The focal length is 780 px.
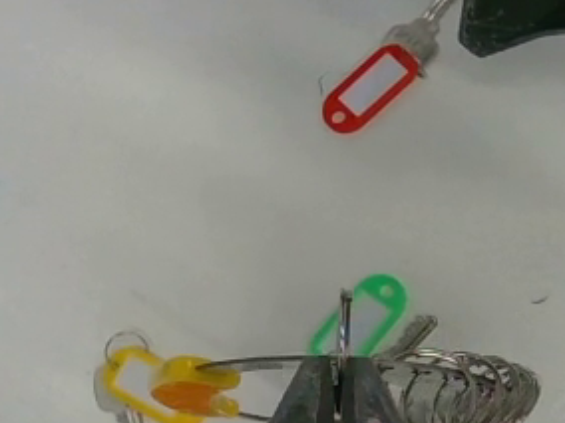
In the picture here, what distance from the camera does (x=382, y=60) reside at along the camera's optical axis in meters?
0.344

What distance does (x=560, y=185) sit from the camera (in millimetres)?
306

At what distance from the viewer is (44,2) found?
40.6cm

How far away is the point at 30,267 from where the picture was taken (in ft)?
1.166

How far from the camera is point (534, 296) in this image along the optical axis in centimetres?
29.4

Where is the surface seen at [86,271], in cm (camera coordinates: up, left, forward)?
(-2.7, 8.5, 34.8)

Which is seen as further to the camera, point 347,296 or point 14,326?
point 14,326

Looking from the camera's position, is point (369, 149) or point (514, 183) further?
point (369, 149)

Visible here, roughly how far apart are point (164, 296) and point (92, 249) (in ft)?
0.139

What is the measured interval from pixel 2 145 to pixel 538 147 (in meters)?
0.246

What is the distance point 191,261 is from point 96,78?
4.23 inches

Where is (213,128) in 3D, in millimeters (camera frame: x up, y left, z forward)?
(37, 30, 356)

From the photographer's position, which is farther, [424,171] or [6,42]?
[6,42]

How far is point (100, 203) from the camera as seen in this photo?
1.173 feet

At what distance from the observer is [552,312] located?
0.951ft

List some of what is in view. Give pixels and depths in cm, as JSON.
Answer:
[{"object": "green-tagged key", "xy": [375, 308], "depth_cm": 30.8}, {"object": "yellow-tagged key", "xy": [166, 388], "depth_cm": 31.7}]

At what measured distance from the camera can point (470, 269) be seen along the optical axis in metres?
0.304

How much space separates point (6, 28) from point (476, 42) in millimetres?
251
